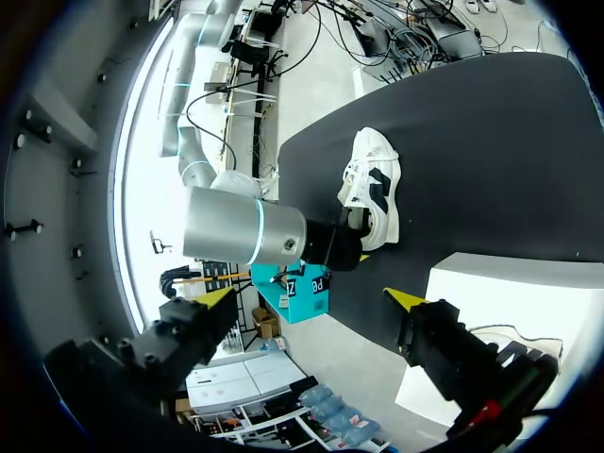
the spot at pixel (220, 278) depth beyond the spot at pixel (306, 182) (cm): 180
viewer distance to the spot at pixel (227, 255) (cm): 24
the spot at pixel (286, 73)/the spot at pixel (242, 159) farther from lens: spot at pixel (242, 159)
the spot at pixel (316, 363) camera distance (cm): 219
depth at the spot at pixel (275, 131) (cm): 285
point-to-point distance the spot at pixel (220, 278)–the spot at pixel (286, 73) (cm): 329
